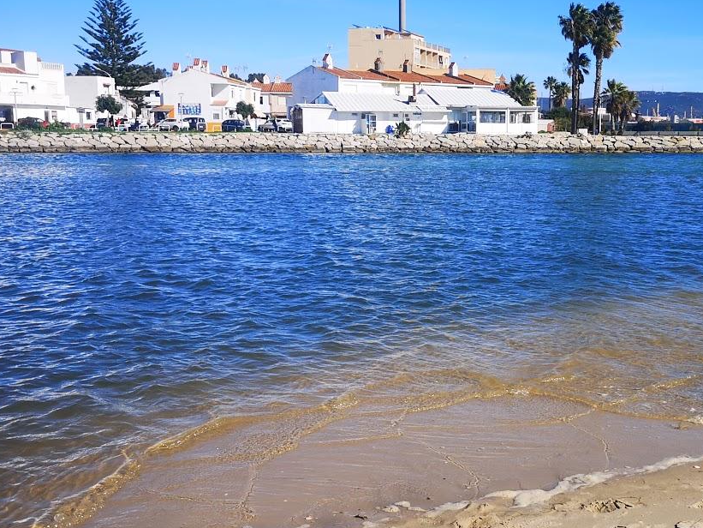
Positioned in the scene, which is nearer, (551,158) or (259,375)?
(259,375)

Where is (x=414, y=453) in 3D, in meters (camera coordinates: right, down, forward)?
(0.59, 1.76, 6.79)

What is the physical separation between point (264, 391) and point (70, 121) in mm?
82322

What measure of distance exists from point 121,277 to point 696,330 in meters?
11.3

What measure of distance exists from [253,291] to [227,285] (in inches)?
29.5

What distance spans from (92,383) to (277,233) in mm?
13908

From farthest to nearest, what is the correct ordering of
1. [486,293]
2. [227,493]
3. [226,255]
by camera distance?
[226,255] → [486,293] → [227,493]

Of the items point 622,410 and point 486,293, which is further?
point 486,293

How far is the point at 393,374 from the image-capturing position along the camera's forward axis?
917cm

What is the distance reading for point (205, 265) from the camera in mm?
17387

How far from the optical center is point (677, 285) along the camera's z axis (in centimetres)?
1434

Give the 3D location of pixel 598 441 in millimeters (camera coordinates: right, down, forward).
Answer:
(2376, 1706, 6830)

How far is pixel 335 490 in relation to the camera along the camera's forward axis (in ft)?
20.2

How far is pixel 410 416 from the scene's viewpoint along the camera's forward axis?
7727 mm

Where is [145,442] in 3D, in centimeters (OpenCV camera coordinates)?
(-195, 173, 736)

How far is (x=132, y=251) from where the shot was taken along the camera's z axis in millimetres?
19754

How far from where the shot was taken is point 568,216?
2673 centimetres

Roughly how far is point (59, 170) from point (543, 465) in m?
47.3

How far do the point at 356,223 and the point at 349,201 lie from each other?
7408 mm

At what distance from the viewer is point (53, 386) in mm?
8994

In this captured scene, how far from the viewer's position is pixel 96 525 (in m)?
5.83

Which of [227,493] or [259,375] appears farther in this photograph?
[259,375]

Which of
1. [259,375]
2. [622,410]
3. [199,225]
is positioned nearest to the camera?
[622,410]
